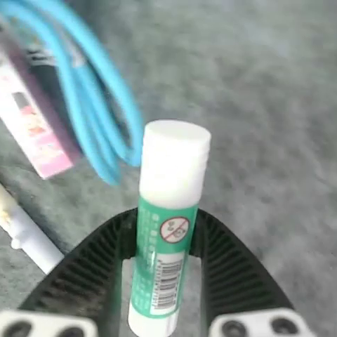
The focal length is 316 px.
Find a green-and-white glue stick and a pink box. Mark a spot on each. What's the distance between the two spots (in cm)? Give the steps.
Green-and-white glue stick: pixel (166, 211), depth ≈ 10.6 cm
Pink box: pixel (16, 105), depth ≈ 13.1 cm
Offset across the image ≈ 7.5 cm
Depth offset = 13.1 - 10.6 = 2.5 cm
Distance = sqrt(offset across the image^2 + depth offset^2) = sqrt(7.5^2 + 2.5^2) = 7.9 cm
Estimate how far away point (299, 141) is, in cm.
15.6
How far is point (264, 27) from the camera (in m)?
0.141
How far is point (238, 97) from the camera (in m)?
0.149
